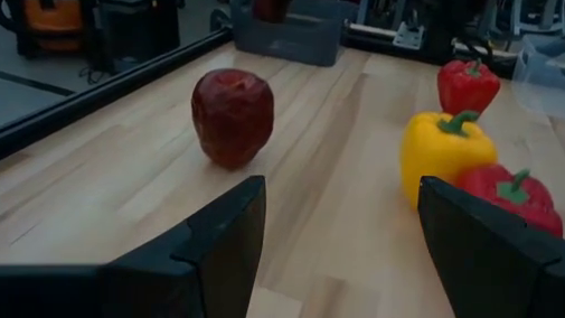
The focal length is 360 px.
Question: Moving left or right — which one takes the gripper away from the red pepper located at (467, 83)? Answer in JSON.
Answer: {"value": "left"}

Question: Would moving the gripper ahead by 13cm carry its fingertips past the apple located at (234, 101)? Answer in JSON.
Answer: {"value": false}

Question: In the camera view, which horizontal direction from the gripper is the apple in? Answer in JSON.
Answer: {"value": "left"}

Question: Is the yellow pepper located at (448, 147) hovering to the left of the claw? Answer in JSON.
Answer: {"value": false}

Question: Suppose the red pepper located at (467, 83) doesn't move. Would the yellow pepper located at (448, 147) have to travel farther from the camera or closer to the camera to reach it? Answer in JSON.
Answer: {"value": "farther"}

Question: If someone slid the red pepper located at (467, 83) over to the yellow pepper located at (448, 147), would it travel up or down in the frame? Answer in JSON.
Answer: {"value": "down"}

